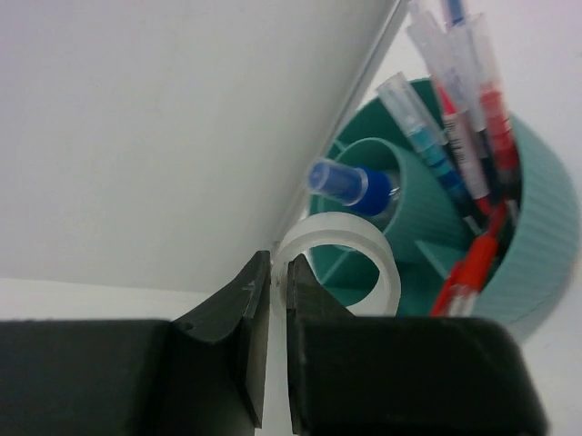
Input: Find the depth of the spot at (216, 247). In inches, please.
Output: Roughly 19.7 in.
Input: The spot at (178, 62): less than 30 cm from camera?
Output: no
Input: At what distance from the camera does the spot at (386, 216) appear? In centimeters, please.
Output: Somewhere near 17.8 cm.
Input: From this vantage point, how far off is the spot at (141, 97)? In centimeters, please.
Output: Around 36.8 cm.
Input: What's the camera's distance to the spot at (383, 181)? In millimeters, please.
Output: I'd say 178 mm.
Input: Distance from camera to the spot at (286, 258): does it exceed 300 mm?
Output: no
